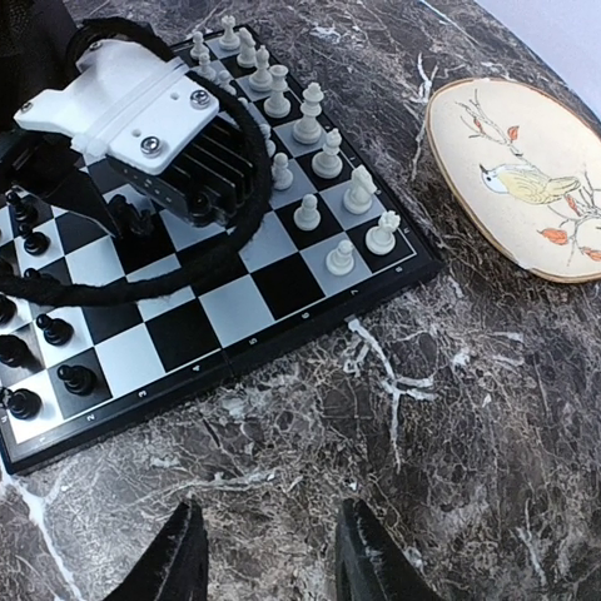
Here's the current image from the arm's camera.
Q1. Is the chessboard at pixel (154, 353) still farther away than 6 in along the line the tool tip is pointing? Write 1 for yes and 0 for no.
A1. 0

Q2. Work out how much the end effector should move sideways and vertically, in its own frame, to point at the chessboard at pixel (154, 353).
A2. You'd move 2.5 in to the left and 1.3 in down.

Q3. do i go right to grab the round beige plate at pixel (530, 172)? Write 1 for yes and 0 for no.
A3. 1

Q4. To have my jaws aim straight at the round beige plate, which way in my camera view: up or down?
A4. Go up to aim at the round beige plate.

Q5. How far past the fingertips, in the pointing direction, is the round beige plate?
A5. The round beige plate: 9.5 in.

